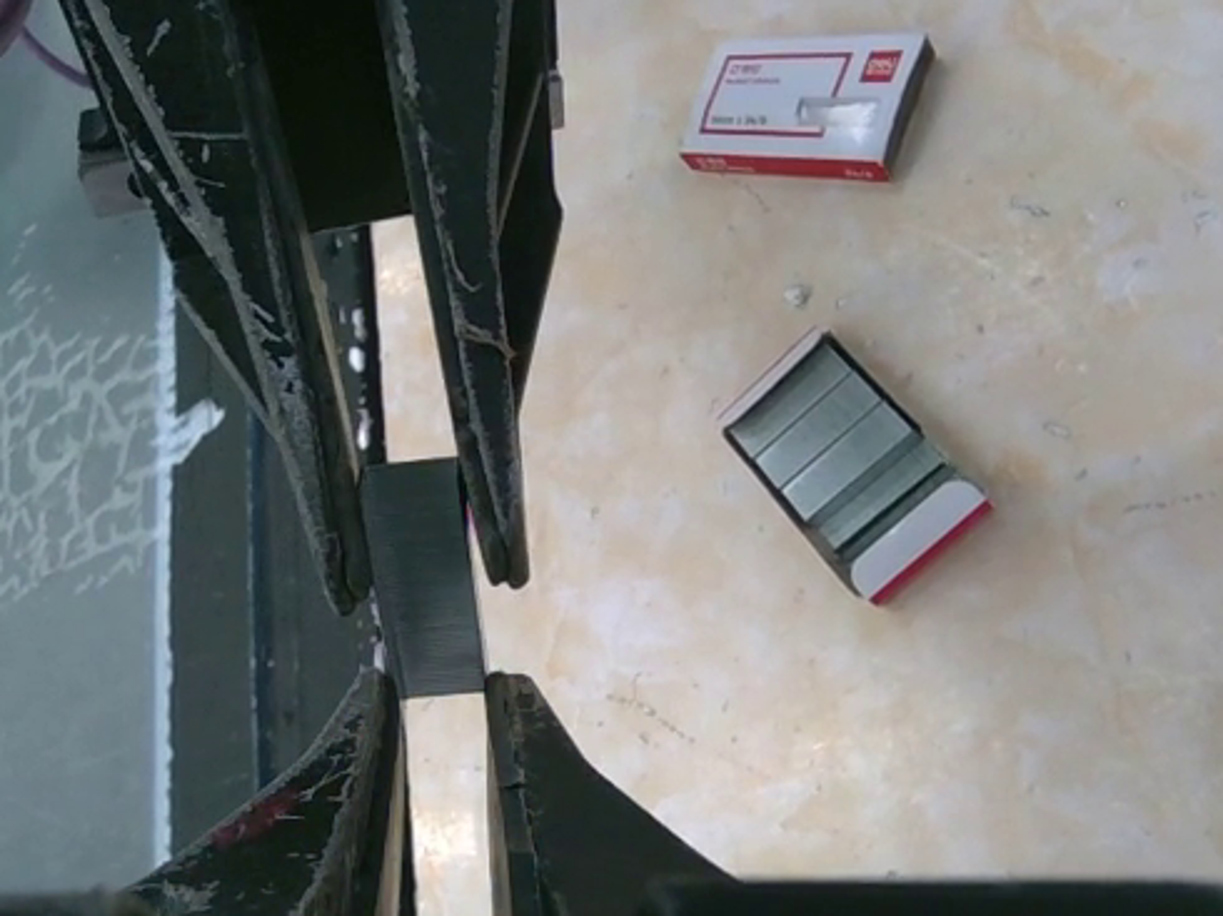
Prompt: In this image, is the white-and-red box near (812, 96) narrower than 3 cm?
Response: Nope.

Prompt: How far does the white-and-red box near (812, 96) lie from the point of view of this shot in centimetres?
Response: 31.6 cm.

